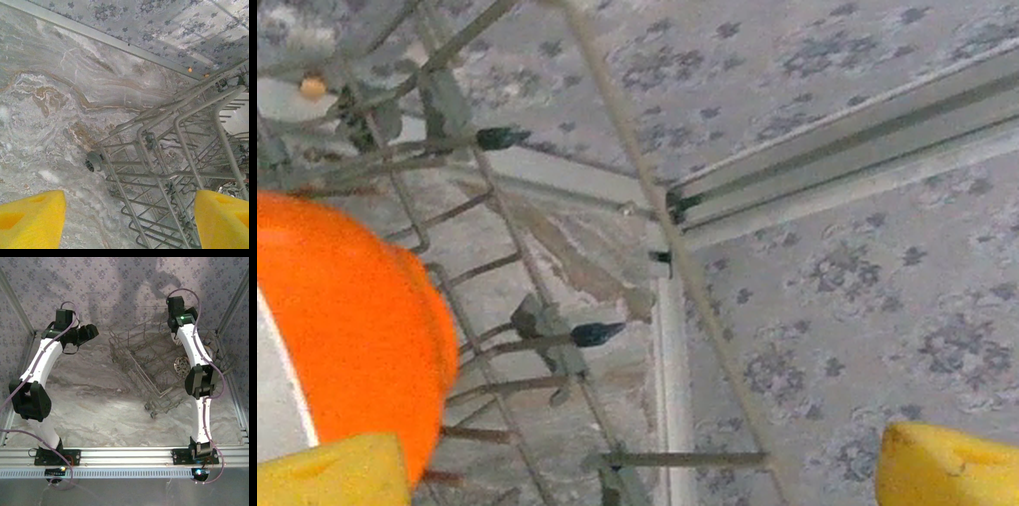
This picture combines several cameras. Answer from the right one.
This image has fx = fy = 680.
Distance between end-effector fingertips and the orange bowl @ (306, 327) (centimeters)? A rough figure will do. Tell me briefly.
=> Measured from the fingertips, the orange bowl @ (306, 327) is 10 cm away.
